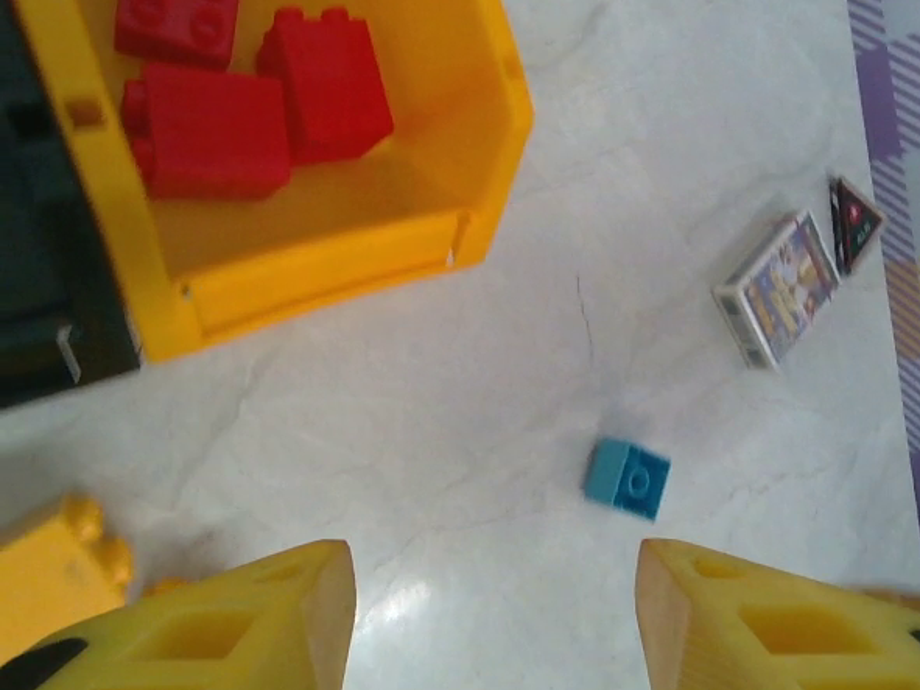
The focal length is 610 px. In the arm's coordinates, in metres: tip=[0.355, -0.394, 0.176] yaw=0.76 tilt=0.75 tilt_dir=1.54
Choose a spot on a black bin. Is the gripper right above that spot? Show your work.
Black bin: at (38, 278)
Where the gripper would land: (256, 457)
Gap right in the picture ≈ -0.062 m
Gap up in the picture ≈ 0.052 m
Picture right, in the arm's axes = (cos(yaw), sin(yaw)) = (cos(0.76), sin(0.76)) = (0.725, 0.689)
Picture up, in the arm's axes = (-sin(yaw), cos(yaw)) = (-0.689, 0.725)
Move = gap right × picture right + gap up × picture up = -0.062 × (0.725, 0.689) + 0.052 × (-0.689, 0.725) = (-0.081, -0.005) m
Goal = tip + move = (0.355, -0.394) + (-0.081, -0.005) = (0.274, -0.399) m
Length of the move = √((-0.081)² + (-0.005)²) = 0.081 m
Lined up (within 0.02 m)? 0.081 ≥ 0.02, so no
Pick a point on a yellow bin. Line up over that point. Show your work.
Yellow bin: at (335, 254)
Where the gripper would land: (256, 457)
Gap right in the picture ≈ 0.012 m
Gap up in the picture ≈ 0.067 m
Picture right, in the arm's axes = (cos(yaw), sin(yaw)) = (cos(0.76), sin(0.76)) = (0.725, 0.689)
Picture up, in the arm's axes = (-sin(yaw), cos(yaw)) = (-0.689, 0.725)
Move = gap right × picture right + gap up × picture up = 0.012 × (0.725, 0.689) + 0.067 × (-0.689, 0.725) = (-0.037, 0.057) m
Goal = tip + move = (0.355, -0.394) + (-0.037, 0.057) = (0.318, -0.337) m
Length of the move = √((-0.037)² + 0.057²) = 0.068 m
Already lined up (within 0.02 m)? 0.068 ≥ 0.02, so no
